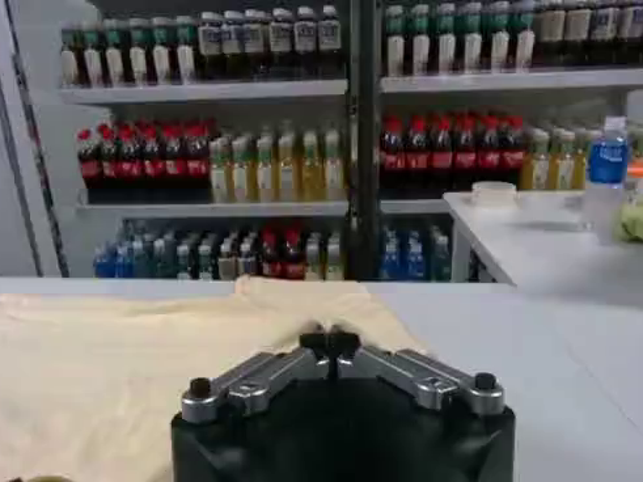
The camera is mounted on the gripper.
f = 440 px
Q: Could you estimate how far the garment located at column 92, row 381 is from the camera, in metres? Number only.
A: 0.41
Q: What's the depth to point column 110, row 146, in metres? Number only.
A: 1.36
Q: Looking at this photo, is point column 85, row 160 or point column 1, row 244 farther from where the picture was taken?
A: point column 1, row 244
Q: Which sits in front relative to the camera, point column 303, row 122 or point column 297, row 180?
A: point column 297, row 180
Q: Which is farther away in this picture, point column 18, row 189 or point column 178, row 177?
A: point column 18, row 189
